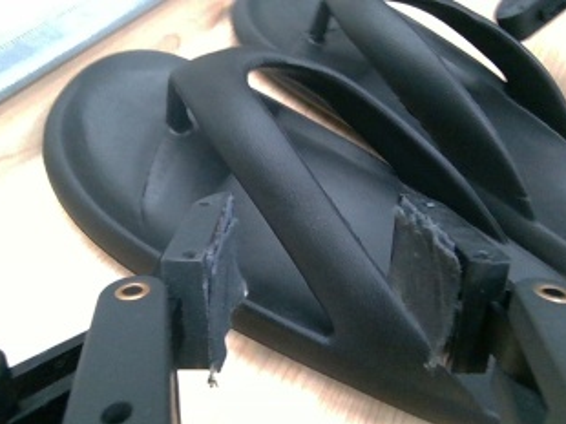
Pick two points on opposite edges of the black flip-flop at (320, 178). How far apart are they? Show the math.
Real size ≈ 12.1 cm
Opposite edges: (244, 333), (364, 92)
Size in pixels = √((364 - 244)² + (333 - 92)²) = 269 px
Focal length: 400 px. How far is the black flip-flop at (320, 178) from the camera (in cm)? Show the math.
Depth = focal length × real size / size in pixels = 400 × 12.1 / 269 = 18.0 cm
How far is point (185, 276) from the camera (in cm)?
7.4
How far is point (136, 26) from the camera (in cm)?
24.7
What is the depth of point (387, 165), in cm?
20.5
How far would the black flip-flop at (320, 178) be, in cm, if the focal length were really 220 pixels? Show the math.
Depth = focal length × real size / size in pixels = 220 × 12.1 / 269 = 9.9 cm
